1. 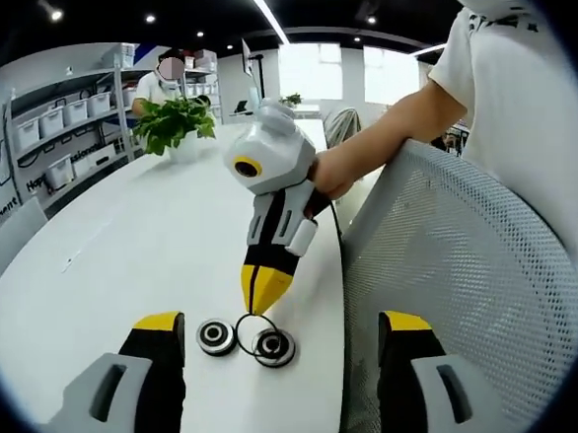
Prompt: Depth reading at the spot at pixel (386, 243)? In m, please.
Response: 0.240

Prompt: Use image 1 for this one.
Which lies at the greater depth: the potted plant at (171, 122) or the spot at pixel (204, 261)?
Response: potted plant at (171, 122)

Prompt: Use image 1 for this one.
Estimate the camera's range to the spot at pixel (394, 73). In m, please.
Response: 4.037

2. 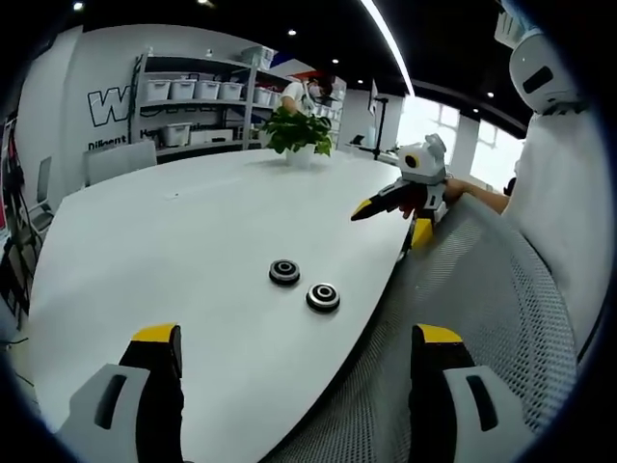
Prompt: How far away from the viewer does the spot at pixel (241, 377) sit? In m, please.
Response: 0.160

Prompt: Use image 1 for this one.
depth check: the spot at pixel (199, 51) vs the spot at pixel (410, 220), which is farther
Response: spot at pixel (199, 51)

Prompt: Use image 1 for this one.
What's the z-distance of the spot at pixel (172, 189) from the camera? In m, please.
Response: 0.558

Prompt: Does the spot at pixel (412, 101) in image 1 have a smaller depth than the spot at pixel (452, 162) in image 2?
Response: yes

